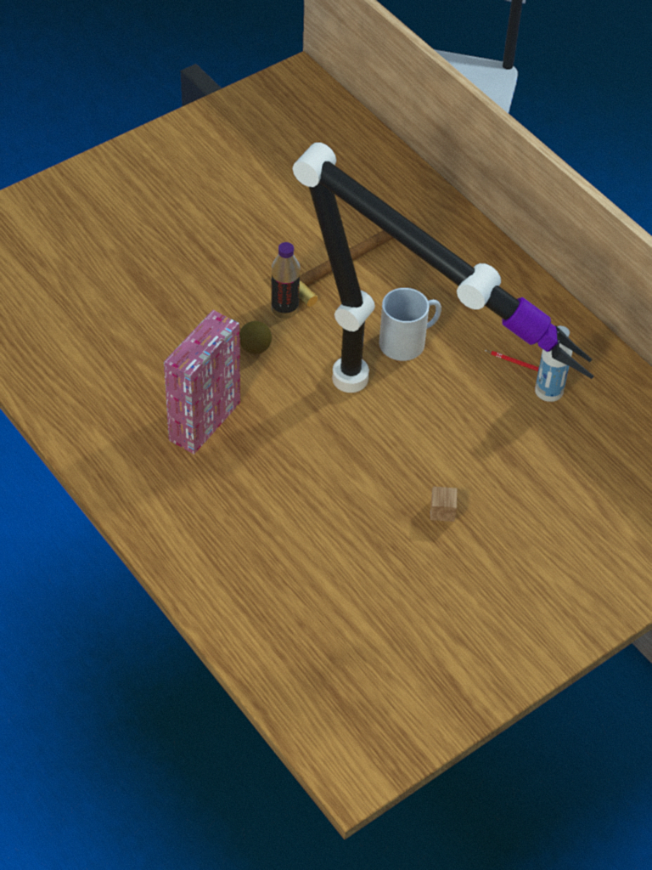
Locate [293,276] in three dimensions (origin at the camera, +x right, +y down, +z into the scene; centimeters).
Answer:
(-6.3, -30.5, 334.2)

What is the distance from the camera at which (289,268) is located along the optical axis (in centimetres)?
333.0

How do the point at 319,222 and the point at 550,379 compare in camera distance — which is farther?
the point at 550,379

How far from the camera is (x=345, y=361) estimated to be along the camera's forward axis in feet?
10.73

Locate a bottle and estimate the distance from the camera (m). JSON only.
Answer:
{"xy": [285, 282], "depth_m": 3.349}

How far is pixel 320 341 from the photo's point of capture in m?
3.40

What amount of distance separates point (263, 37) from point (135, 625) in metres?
2.10

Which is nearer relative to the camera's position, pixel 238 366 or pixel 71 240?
pixel 238 366

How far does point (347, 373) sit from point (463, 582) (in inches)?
19.13

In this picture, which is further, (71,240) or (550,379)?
(71,240)

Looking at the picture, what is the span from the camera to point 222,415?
10.646 feet

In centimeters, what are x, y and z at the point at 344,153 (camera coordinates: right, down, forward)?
(3.9, -60.4, 372.8)

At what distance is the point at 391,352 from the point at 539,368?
0.949ft

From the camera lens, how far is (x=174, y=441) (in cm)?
322.3

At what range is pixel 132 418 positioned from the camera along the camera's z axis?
10.707 ft

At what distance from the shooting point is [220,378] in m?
3.16

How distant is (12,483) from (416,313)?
1293 millimetres

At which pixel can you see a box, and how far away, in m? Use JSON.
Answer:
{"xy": [203, 381], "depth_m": 3.097}

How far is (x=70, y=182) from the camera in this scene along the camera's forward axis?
11.968 ft
